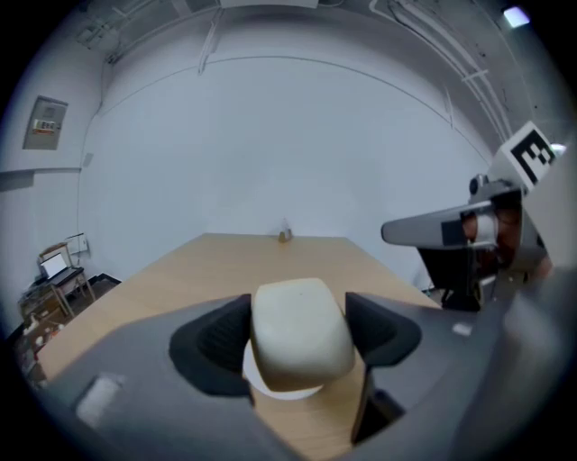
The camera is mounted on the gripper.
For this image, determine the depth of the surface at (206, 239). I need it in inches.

The camera is separated from the surface at (206, 239) by 27.4 inches.

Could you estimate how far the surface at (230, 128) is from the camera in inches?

The surface at (230, 128) lies at roughly 26.4 inches from the camera.

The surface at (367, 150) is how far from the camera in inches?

The image puts the surface at (367, 150) at a depth of 30.2 inches.

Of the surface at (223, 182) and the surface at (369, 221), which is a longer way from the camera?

Of the surface at (223, 182) and the surface at (369, 221), the one farther from the camera is the surface at (369, 221).

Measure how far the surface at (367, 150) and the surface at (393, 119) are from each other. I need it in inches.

The distance from the surface at (367, 150) to the surface at (393, 119) is 16.5 inches.

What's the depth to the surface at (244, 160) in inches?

The surface at (244, 160) is at a depth of 28.8 inches.

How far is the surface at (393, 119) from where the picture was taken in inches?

Seen from the camera, the surface at (393, 119) lies at a depth of 28.1 inches.

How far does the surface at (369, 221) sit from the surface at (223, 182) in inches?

Between the surface at (223, 182) and the surface at (369, 221), the distance is 39.0 inches.

